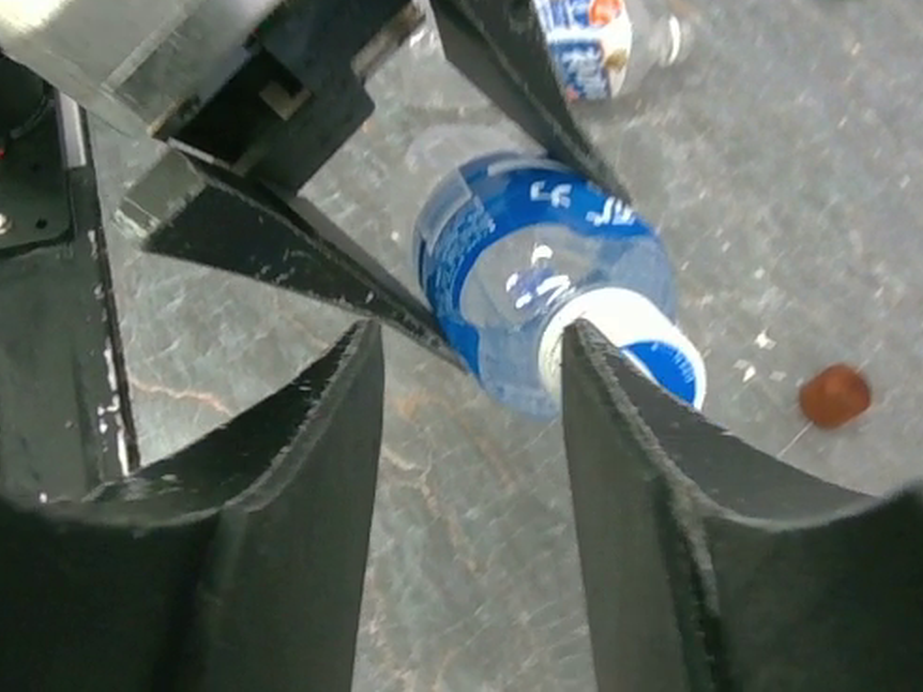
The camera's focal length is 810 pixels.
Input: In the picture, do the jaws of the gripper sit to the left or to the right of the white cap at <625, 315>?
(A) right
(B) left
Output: (B) left
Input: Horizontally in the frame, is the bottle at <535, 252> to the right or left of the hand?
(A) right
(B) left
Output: (A) right
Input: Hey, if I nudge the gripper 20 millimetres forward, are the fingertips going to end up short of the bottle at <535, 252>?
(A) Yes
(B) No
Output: (A) Yes
